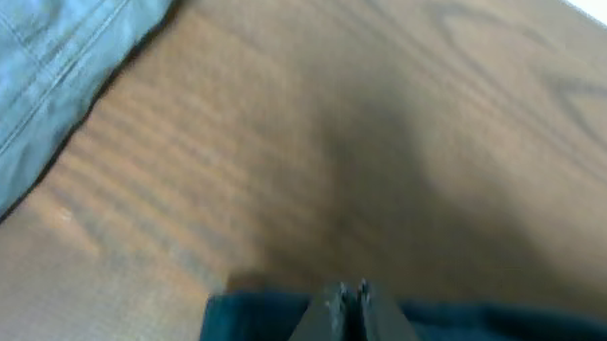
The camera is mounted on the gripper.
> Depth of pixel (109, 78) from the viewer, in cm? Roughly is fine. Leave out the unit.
24
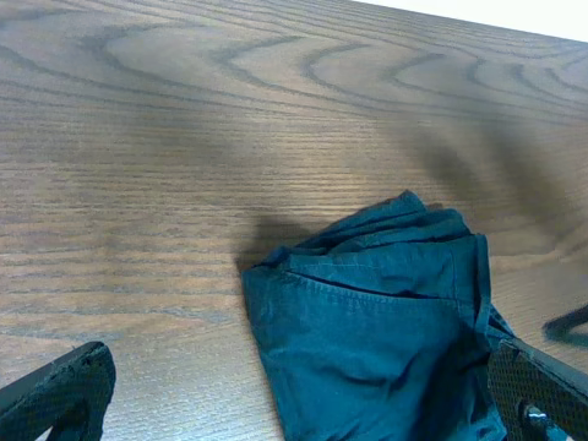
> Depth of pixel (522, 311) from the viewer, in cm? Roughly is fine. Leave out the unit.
44
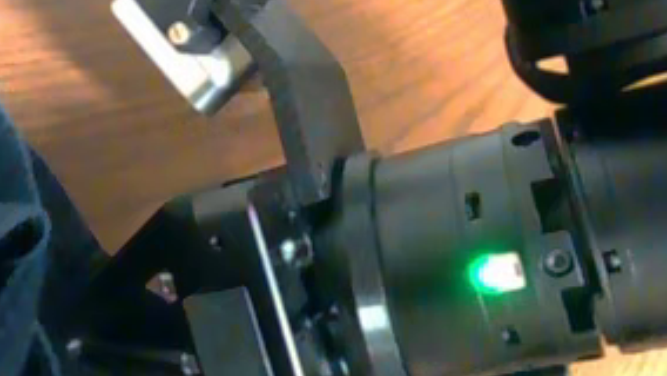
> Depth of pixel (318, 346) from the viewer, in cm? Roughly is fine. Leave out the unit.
16
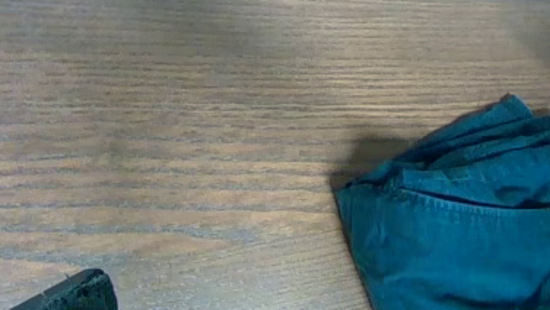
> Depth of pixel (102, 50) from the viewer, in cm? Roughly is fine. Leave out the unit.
34
